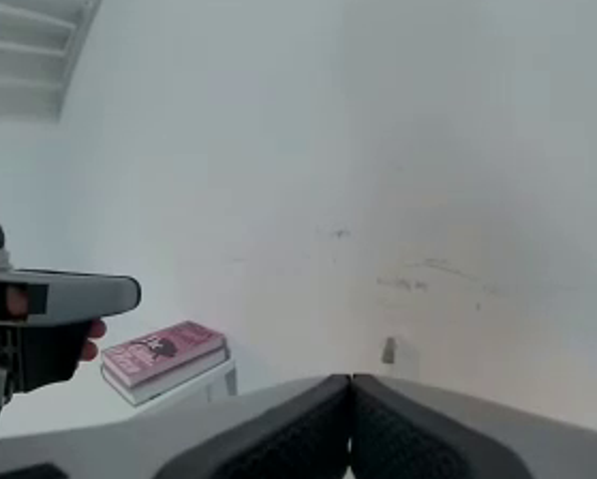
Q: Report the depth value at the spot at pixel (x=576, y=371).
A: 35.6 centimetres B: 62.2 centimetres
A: A
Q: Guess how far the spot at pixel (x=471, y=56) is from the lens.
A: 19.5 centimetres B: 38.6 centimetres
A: B
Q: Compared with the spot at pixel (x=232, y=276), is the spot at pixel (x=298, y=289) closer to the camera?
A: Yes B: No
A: A
